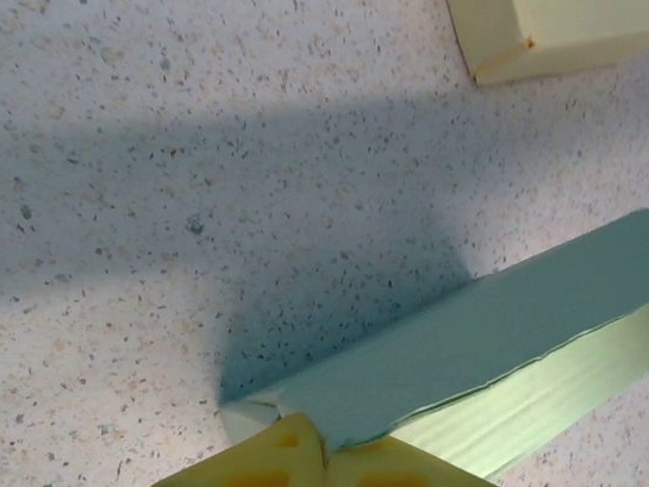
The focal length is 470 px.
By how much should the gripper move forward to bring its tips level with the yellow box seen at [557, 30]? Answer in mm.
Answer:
Moving straight along its axis, the tool tip reaches the level of the yellow box seen at [557, 30] after 209 millimetres.
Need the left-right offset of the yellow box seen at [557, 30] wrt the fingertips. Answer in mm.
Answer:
The off-center distance of the yellow box seen at [557, 30] from the gripper centerline is 121 millimetres right.
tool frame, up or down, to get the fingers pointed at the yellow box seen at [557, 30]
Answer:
In the end effector's frame, the vertical direction toward the yellow box seen at [557, 30] is up.
